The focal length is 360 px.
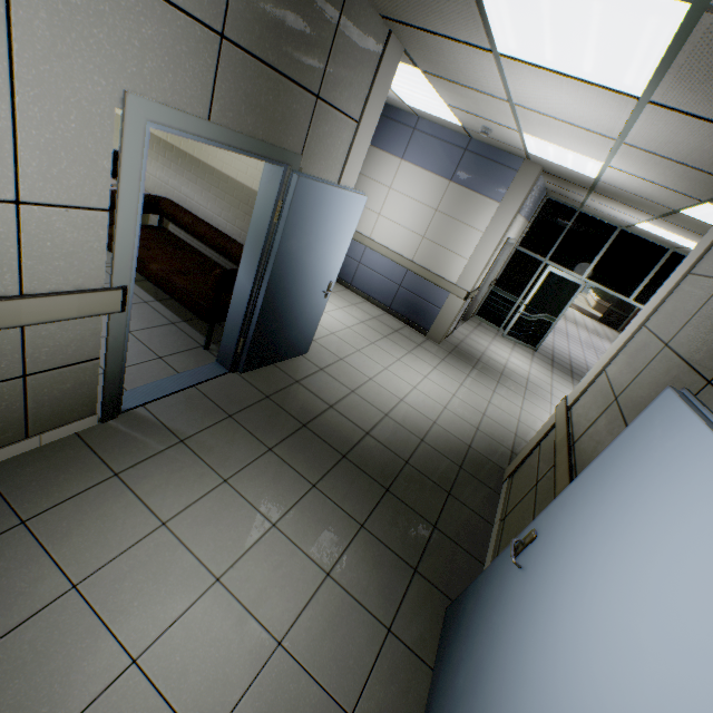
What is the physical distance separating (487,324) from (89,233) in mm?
9157

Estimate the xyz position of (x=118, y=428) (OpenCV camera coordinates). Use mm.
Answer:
(-1810, 547, 2713)

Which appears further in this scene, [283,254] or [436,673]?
[283,254]

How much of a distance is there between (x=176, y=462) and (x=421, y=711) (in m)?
2.18

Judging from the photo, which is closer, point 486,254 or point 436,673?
point 436,673

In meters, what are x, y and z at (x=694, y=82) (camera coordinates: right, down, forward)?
(1.70, -1.38, 1.79)

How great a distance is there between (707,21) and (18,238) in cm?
308

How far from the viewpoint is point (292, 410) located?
3654 mm

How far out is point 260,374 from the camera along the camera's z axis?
155 inches

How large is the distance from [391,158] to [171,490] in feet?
20.8

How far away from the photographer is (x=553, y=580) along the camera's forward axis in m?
1.56

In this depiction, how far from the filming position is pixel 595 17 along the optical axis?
5.42 ft

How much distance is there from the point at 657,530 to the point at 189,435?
9.61 ft

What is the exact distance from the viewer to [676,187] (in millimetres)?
3525

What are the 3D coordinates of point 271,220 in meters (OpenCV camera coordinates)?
(-0.72, -1.15, 3.02)

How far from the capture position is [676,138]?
97.8 inches

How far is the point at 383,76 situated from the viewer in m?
3.16

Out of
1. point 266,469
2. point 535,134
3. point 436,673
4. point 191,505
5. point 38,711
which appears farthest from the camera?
point 535,134

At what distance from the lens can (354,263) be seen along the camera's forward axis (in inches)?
289

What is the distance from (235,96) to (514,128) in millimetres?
3364

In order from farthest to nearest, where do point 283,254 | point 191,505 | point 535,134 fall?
point 535,134
point 283,254
point 191,505

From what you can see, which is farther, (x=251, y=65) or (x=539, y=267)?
(x=539, y=267)

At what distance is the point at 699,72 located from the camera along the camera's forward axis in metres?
1.70
